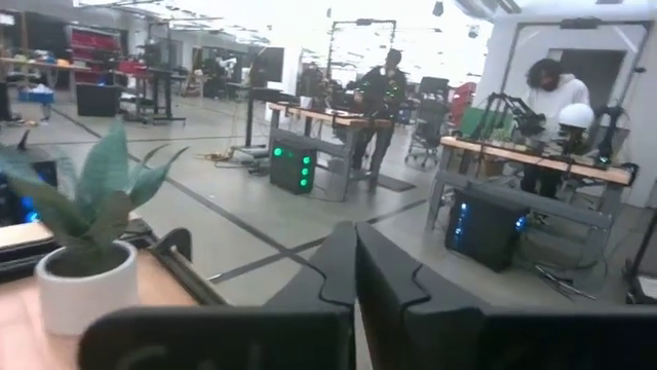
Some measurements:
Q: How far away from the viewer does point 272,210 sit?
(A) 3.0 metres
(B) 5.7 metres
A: (A)
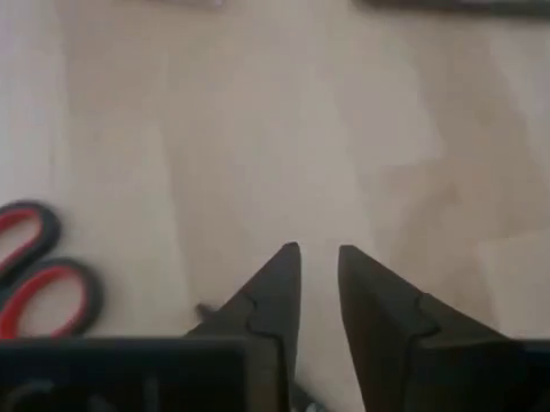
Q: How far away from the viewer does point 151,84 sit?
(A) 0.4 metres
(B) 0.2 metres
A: (B)
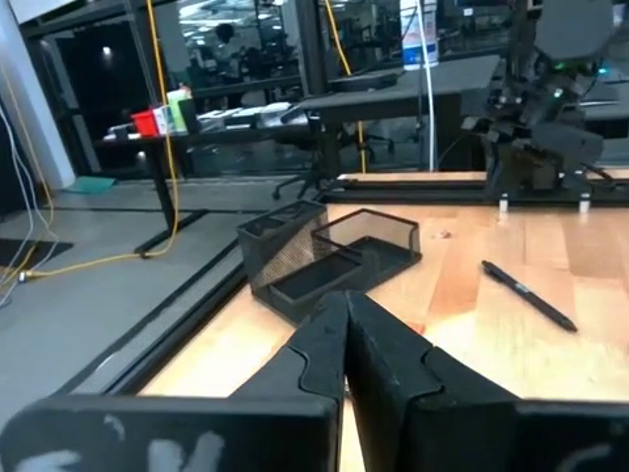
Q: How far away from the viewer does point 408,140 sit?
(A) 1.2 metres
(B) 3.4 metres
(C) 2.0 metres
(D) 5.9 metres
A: (B)
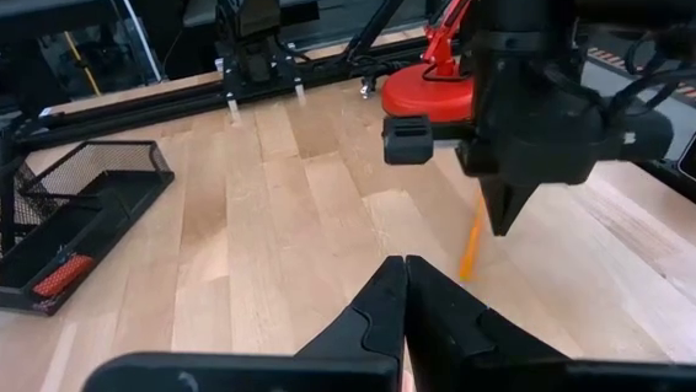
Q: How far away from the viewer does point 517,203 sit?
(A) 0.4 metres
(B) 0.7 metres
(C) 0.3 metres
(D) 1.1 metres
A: (C)
